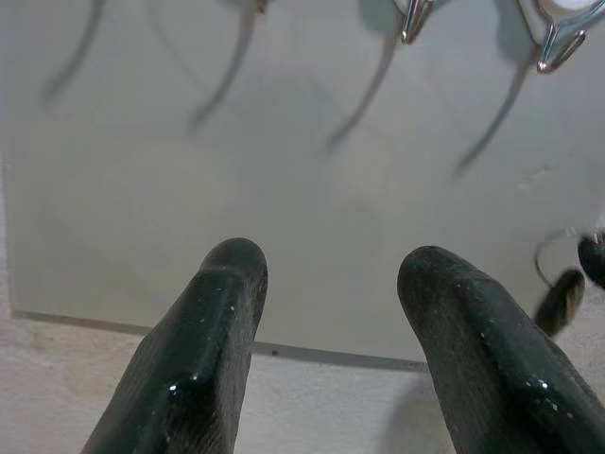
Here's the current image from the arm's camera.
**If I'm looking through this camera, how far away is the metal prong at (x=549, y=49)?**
Looks like 6.3 inches.

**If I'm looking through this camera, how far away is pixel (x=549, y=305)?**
Looks like 8.0 inches.

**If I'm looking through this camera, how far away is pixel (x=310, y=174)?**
Looks like 6.9 inches.

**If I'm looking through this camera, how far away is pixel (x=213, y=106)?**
Looks like 6.5 inches.

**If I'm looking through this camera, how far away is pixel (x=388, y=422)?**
Looks like 9.2 inches.

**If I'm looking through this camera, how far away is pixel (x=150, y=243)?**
Looks like 7.3 inches.

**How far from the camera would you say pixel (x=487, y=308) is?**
It's about 2.6 inches away.

